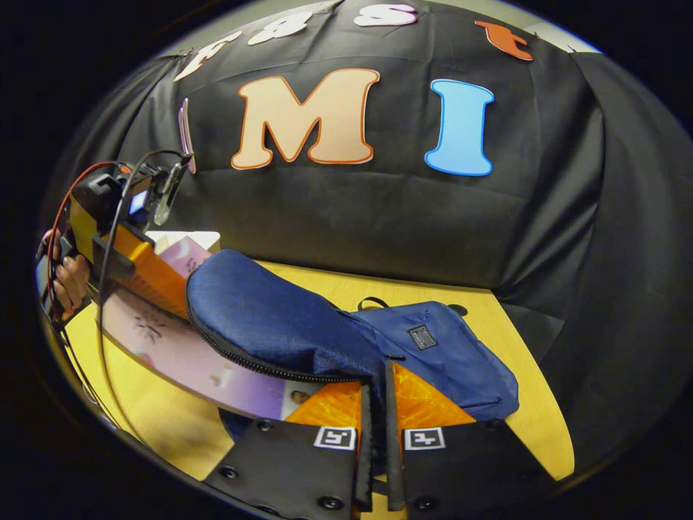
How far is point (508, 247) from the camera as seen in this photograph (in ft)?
1.692

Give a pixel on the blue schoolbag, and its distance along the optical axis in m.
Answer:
(451,354), 0.287 m

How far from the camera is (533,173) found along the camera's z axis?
0.424m

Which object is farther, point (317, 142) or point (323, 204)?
point (323, 204)

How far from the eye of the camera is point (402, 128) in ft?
1.477

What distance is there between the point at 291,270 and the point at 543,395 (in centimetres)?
70.2

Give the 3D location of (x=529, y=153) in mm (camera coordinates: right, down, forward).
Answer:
(468, -336, 404)

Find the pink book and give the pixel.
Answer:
(194,361)

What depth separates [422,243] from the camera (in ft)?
1.850

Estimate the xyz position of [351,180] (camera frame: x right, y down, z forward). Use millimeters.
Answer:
(8, -218, 534)

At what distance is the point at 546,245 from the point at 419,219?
40.4cm

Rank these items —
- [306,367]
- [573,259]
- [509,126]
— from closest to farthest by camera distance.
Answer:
[306,367] → [509,126] → [573,259]

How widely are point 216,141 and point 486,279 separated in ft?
3.053

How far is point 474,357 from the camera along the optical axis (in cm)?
26.7

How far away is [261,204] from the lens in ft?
2.006

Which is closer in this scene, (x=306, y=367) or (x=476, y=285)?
(x=306, y=367)

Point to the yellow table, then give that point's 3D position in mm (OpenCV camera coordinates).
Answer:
[534,415], at (268, 271, 176)

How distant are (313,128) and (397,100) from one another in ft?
0.707

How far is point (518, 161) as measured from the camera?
422 mm

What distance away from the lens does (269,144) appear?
1.677 ft
